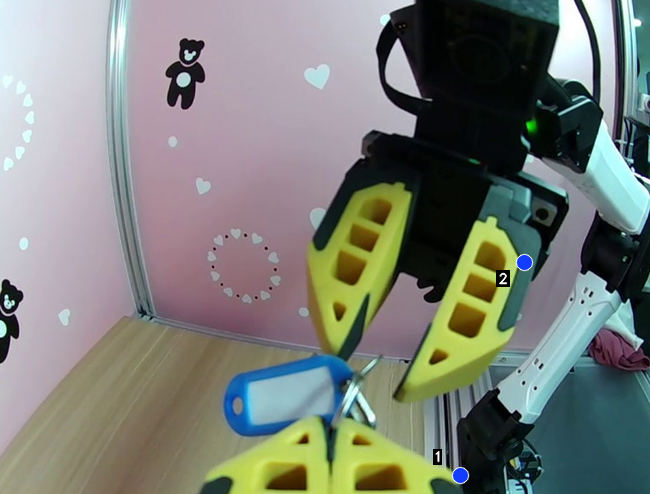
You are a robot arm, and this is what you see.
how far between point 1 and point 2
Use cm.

47.3

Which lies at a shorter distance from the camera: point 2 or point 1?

point 2

